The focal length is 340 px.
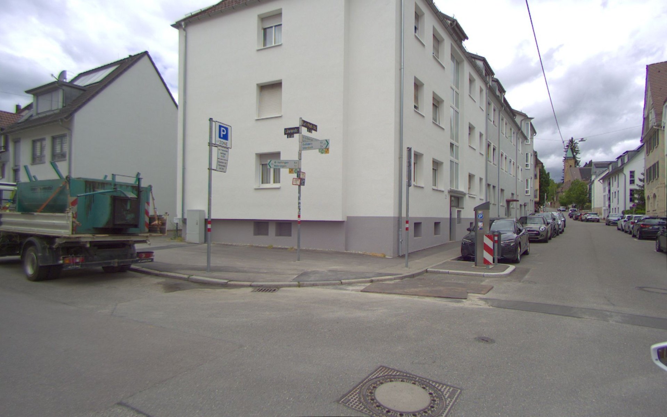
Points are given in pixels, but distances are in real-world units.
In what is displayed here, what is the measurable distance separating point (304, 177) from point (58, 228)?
25.6 ft

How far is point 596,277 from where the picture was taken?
26.4 ft

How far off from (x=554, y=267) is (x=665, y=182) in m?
30.2

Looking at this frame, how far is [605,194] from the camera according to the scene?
6631cm

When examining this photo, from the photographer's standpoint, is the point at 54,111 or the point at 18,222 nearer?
the point at 18,222

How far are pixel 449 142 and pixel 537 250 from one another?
7592mm

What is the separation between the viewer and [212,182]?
588 inches

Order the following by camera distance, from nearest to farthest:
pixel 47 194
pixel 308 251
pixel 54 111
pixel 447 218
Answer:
pixel 47 194 < pixel 308 251 < pixel 447 218 < pixel 54 111

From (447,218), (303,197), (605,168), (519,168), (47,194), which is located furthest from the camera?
(605,168)

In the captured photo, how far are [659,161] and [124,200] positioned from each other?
46.3m

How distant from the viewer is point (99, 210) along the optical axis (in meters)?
7.30

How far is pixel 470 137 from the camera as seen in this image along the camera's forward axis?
20.6 m

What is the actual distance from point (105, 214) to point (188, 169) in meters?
8.60

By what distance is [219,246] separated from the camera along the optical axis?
13.3m

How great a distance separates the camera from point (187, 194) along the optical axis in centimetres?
1554

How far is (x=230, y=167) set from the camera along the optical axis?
1453 cm

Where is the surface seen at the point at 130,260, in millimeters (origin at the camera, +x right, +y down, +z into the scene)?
(-4863, 1132, 8098)

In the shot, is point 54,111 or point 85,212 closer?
point 85,212

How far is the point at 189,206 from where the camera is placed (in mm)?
15481

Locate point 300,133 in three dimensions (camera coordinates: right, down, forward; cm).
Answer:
(-111, -230, 1060)

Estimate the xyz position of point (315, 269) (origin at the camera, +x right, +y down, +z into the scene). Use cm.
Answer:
(-53, 145, 875)

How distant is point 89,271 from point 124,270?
777 mm

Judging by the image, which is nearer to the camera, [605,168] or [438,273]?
[438,273]
